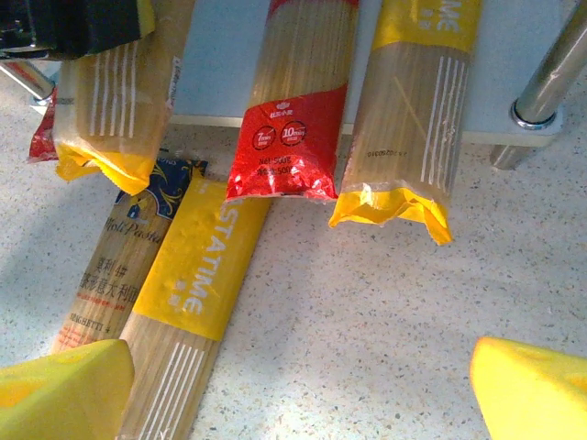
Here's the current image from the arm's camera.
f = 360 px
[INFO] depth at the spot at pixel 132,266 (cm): 32.4
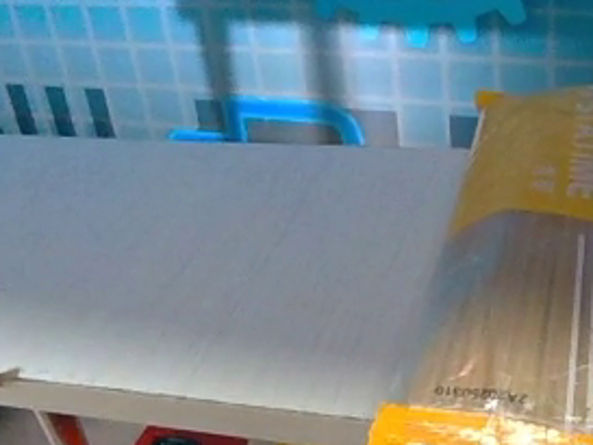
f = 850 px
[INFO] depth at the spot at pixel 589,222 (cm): 31.1
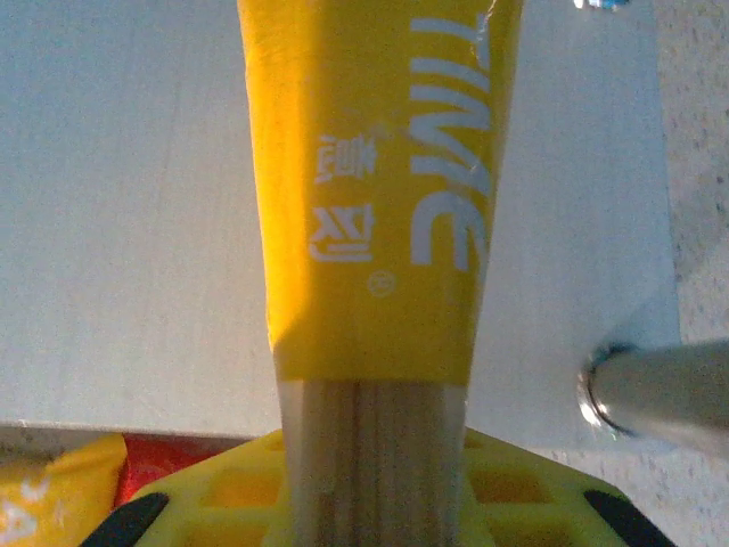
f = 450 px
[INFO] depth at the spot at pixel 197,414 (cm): 14.1
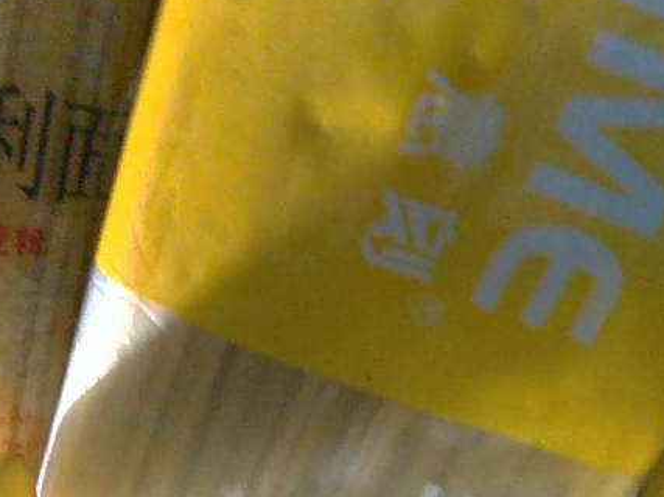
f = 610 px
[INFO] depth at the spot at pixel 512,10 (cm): 6.1
